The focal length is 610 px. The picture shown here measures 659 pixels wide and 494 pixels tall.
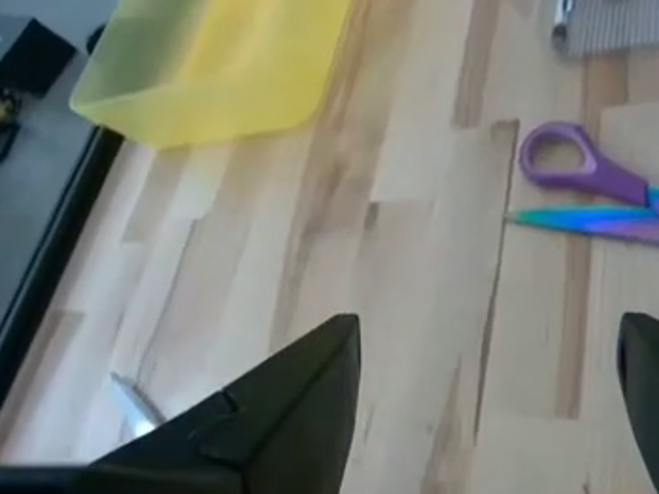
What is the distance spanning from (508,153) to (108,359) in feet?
0.948

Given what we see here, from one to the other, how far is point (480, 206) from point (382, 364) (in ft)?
0.307

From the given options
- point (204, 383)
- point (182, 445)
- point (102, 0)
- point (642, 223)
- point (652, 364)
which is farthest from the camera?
point (102, 0)

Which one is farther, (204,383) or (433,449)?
(204,383)

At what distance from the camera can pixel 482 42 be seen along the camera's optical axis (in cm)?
35.6

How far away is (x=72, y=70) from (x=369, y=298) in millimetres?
3045

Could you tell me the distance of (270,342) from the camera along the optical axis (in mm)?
350

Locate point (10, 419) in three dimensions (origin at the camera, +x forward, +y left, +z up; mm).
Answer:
(459, 213, -117)

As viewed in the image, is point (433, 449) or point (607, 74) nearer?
point (433, 449)

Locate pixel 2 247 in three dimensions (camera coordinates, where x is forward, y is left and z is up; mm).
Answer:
(2566, 1223, 0)

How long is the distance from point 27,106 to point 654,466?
3372mm

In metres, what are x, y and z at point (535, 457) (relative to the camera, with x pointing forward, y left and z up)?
(0.238, -0.083, -0.085)

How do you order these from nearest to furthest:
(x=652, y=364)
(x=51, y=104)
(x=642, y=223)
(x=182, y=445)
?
(x=182, y=445) < (x=652, y=364) < (x=642, y=223) < (x=51, y=104)

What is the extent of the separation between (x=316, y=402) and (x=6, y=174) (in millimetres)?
3102

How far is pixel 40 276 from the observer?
19.52 inches

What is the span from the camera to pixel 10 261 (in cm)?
248.2

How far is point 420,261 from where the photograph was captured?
0.314m

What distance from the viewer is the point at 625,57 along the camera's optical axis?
0.292 metres

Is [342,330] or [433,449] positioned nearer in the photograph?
[342,330]

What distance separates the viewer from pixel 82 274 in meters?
0.492

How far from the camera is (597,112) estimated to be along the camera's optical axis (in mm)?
288

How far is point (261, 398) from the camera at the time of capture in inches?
2.97

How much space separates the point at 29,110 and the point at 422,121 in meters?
3.096
